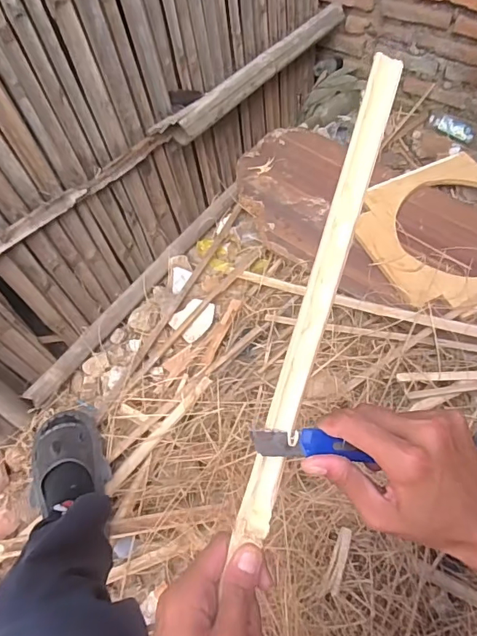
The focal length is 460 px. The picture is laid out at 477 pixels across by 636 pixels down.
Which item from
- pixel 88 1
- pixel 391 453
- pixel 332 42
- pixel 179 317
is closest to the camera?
pixel 391 453

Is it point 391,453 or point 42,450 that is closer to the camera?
point 391,453

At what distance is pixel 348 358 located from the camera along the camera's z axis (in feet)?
3.25

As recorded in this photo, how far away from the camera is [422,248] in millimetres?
1100

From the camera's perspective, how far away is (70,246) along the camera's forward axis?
999 mm

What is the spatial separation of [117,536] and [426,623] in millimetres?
563

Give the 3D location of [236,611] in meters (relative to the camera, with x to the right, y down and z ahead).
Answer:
(-0.001, 0.190, 0.293)

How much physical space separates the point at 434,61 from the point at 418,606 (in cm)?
139.7

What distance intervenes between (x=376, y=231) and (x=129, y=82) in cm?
65.2

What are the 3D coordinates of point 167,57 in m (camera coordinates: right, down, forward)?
(-0.147, -0.547, 1.006)

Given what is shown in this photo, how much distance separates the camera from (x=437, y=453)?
29.0 cm

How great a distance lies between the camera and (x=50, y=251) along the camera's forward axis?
3.162 ft

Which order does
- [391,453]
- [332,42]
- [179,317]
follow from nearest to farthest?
[391,453], [179,317], [332,42]

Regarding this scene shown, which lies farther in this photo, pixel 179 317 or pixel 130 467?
pixel 179 317

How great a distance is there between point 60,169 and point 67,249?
16.5 centimetres

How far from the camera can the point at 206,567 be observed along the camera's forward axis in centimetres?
31.3

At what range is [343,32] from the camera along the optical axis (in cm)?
147.1

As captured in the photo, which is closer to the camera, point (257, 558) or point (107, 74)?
point (257, 558)

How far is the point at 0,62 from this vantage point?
29.72 inches

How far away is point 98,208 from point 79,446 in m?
0.49

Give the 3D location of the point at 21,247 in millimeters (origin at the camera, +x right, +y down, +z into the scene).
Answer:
(-408, -131, 911)

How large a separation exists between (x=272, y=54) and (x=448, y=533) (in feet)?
4.01

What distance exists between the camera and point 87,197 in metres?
0.98
